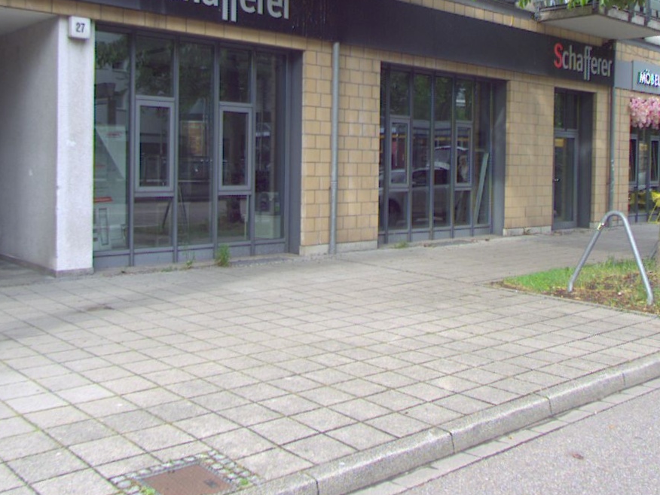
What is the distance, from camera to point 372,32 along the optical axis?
11.5m

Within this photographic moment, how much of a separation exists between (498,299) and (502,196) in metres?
7.14

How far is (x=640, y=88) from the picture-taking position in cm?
1801

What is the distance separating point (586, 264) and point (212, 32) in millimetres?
6112

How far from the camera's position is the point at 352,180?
38.6 feet

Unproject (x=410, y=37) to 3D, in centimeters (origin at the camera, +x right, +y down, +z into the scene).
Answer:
(132, -334, 1217)

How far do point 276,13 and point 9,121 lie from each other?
12.8 ft

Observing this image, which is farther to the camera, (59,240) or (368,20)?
(368,20)

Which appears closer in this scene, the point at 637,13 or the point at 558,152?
the point at 637,13

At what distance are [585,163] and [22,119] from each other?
1252 cm

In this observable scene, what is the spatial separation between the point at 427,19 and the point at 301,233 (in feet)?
13.8

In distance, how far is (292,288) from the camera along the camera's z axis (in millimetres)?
8389

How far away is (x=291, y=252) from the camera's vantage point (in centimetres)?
1138

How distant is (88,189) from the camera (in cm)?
884

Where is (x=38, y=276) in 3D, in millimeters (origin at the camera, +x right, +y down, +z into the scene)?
(-3422, 322, 8682)

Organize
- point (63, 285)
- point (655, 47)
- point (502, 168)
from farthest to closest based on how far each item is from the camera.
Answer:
point (655, 47), point (502, 168), point (63, 285)

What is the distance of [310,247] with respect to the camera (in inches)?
442

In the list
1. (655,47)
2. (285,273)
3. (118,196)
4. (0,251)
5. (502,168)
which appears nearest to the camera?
(285,273)

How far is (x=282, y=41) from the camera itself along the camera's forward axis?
10526 millimetres

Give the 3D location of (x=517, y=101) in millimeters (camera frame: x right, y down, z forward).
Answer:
(3667, -2761, 14651)

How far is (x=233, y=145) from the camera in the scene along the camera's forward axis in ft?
67.1

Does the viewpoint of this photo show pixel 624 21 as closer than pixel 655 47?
Yes

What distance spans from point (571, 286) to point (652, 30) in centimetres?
958
